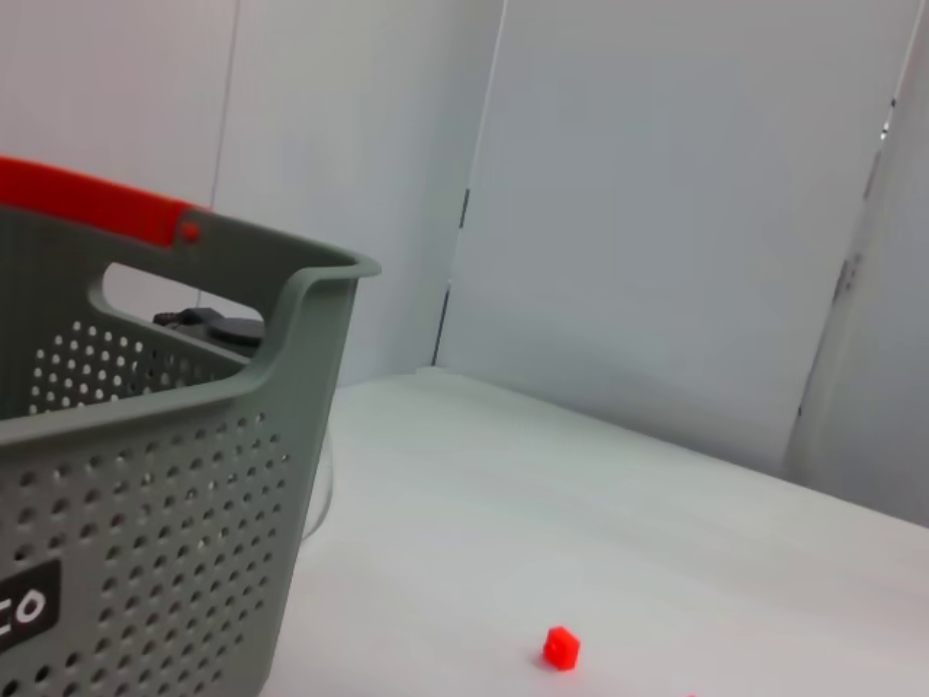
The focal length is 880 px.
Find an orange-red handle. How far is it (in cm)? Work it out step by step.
Pixel: (127, 211)
Edges: (86, 224), (97, 179)
Size in the image = √((97 - 86)² + (224 - 179)²) = 46 px
Actual size ≈ 2.3 cm
Depth = focal length × actual size / size in the image = 880 × 2.3 / 46 = 44.0 cm
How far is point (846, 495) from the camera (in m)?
0.888
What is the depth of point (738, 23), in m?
0.855
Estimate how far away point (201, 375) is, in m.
0.421
